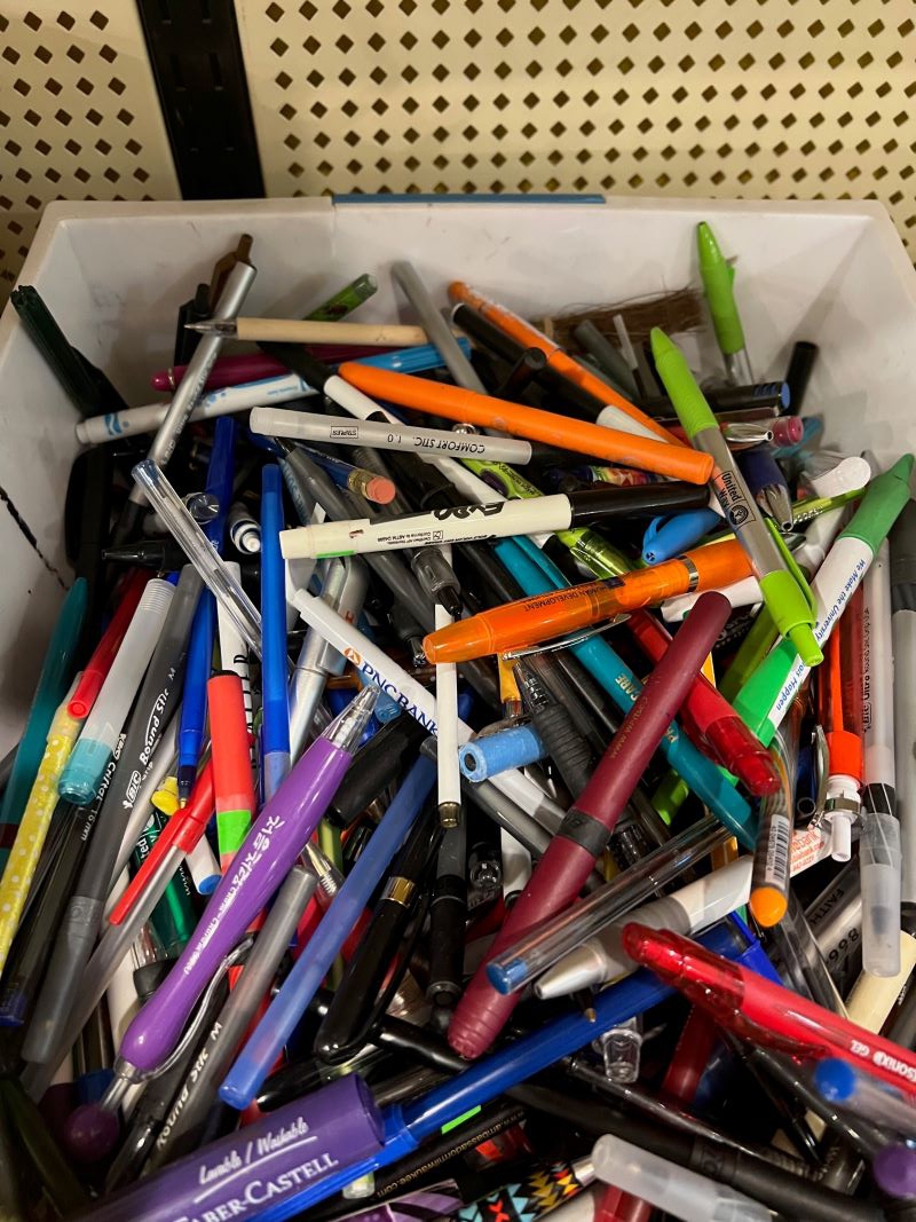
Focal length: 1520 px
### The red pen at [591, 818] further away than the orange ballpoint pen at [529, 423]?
no

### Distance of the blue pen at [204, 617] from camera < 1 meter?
yes

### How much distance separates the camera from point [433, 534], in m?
0.456

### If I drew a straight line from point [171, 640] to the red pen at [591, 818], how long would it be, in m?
0.146

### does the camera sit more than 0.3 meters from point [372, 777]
yes

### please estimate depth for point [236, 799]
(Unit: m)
0.436

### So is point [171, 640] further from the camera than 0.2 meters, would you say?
yes

